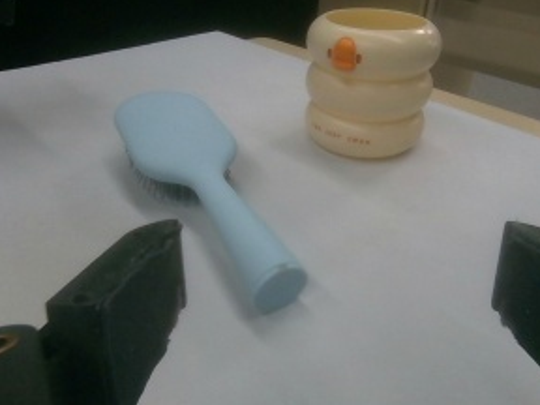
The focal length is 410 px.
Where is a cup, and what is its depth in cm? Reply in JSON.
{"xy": [372, 79], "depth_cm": 29.6}
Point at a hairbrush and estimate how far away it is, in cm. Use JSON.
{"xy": [195, 180], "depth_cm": 25.5}
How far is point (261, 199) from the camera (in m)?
0.297
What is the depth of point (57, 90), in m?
0.447
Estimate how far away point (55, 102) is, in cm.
42.3
